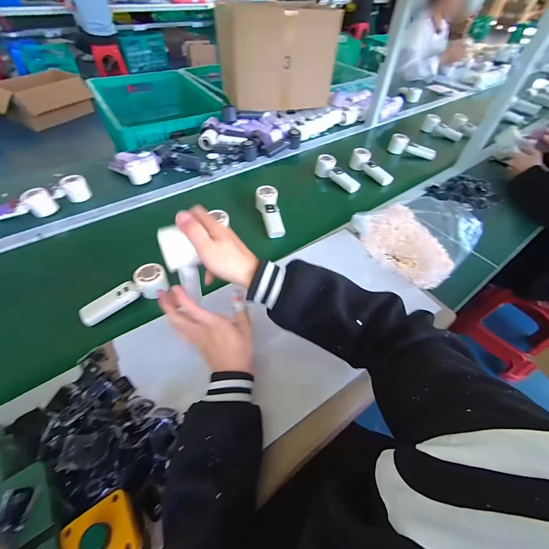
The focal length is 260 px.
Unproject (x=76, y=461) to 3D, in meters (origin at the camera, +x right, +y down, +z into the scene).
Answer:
(-0.250, 0.235, 0.334)

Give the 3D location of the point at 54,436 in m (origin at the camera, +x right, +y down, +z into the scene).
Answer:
(-0.320, 0.236, 0.385)

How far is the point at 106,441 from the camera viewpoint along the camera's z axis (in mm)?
353

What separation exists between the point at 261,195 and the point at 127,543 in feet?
2.296

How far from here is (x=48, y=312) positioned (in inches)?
24.96

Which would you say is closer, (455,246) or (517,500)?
(517,500)

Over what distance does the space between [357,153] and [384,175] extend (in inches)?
5.01

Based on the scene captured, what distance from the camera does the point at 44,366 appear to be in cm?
62.0

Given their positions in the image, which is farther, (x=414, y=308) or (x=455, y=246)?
(x=455, y=246)

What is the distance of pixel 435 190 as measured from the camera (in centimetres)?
85.7

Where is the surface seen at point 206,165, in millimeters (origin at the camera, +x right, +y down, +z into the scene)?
(-233, -372, 906)

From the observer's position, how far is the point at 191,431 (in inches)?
13.40

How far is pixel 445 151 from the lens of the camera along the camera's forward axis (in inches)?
44.71

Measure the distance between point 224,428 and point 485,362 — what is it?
1.389m

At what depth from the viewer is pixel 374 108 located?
1123mm

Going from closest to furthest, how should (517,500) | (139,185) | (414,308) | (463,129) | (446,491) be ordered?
(517,500) → (446,491) → (414,308) → (139,185) → (463,129)

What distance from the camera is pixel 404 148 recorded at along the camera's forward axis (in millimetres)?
1024

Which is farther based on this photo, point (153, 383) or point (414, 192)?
point (414, 192)

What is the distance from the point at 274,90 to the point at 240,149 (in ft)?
1.137

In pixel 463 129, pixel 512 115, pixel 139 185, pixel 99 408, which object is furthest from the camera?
pixel 512 115

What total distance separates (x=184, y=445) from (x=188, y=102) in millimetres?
1651

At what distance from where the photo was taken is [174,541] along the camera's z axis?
0.932ft

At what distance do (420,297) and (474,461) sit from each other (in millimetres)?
451
